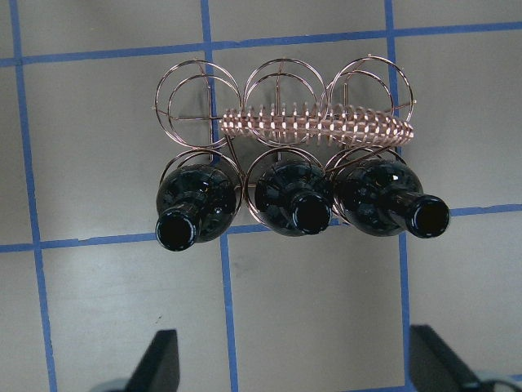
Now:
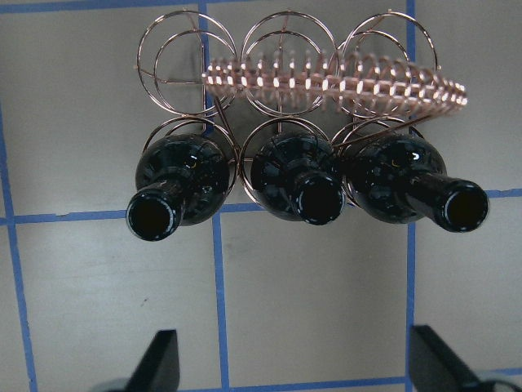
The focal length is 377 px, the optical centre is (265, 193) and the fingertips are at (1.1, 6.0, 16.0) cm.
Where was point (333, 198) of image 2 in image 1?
[321, 210]
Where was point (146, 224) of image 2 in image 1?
[171, 237]
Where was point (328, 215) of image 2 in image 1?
[319, 227]
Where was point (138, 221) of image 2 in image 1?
[164, 235]
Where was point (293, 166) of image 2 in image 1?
[290, 188]
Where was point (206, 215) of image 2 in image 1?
[217, 233]
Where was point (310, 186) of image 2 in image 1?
[302, 203]
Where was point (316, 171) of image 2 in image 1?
[310, 191]
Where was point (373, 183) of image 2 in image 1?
[360, 201]
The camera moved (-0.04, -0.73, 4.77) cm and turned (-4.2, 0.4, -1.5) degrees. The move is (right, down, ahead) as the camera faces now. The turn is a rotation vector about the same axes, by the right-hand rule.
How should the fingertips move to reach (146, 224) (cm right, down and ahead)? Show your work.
Match in image 1: (171, 237)
Lens distortion: small
Without the rotation = (171, 237) rotated by (4.2, -0.4, 1.5) degrees = (168, 207)
Parallax in x = 168 - 146 = 22 px
Pixels from centre = 168 - 265 = -97 px
Depth = (focal length × move right - pixels from centre × move ahead) / parallax = (377 × (-0.04) - (-97) × 4.77) / 22 = (-15.08 - (-462.69)) / 22 = 447.61 / 22 = 20.3 cm
Right of the camera = (x - centre x) × depth / focal length = (146 - 265) × 20.3 / 377 = -6.4 cm
Down from the camera = (y - centre y) × depth / focal length = (224 - 193) × 20.3 / 377 = 1.7 cm
Offset = (right, down, depth) - fingertips = (-6.4, 1.7, 20.3) - (1.1, 6.0, 16.0) = (-7.5, -4.3, 4.3) cm
Between the fingers? no
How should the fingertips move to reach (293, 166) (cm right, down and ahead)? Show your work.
Match in image 1: (290, 188)
Lens distortion: small
Without the rotation = (290, 188) rotated by (4.2, -0.4, 1.5) degrees = (288, 161)
Parallax in x = 288 - 293 = -5 px, too small to triangulate
Estimated depth ≈ 25.6 cm
Right of the camera = (x - centre x) × depth / focal length = (293 - 265) × 25.6 / 377 = 1.9 cm
Down from the camera = (y - centre y) × depth / focal length = (166 - 193) × 25.6 / 377 = -1.8 cm
Offset = (right, down, depth) - fingertips = (1.9, -1.8, 25.6) - (1.1, 6.0, 16.0) = (0.8, -7.8, 9.6) cm
Between the fingers? no
